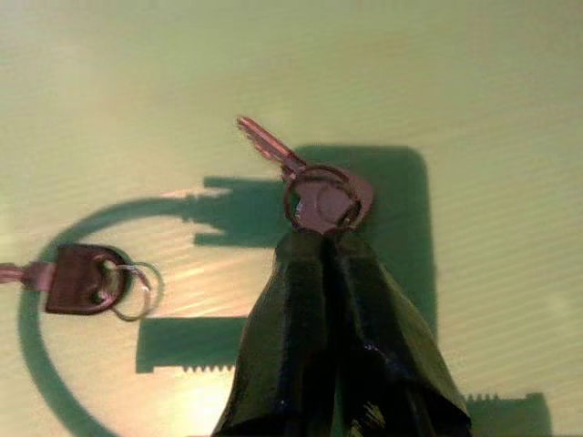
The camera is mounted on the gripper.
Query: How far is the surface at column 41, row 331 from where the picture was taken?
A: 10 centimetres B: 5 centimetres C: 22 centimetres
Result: A
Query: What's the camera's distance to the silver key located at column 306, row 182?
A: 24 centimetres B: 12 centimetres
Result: B
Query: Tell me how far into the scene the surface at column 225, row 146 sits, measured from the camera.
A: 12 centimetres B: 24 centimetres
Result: A
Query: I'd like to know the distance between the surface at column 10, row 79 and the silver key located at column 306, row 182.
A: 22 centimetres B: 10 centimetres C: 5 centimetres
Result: B
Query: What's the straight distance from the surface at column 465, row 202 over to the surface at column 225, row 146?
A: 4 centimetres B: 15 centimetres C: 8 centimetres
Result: C
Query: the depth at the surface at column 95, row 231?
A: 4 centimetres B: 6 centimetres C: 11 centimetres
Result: C
